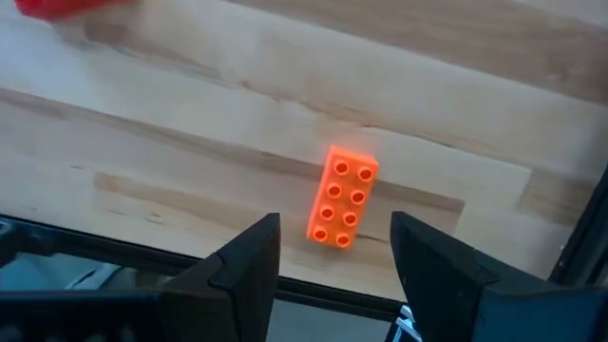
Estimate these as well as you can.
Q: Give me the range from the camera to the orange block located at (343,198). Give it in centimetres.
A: 20.7 centimetres
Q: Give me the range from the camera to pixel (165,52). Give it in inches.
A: 8.0 inches
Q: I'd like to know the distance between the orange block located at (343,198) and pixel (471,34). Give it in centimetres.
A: 13.5 centimetres
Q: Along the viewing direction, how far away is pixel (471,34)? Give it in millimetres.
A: 199 millimetres
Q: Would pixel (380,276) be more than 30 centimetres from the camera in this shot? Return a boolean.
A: false
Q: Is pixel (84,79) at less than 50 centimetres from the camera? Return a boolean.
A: true
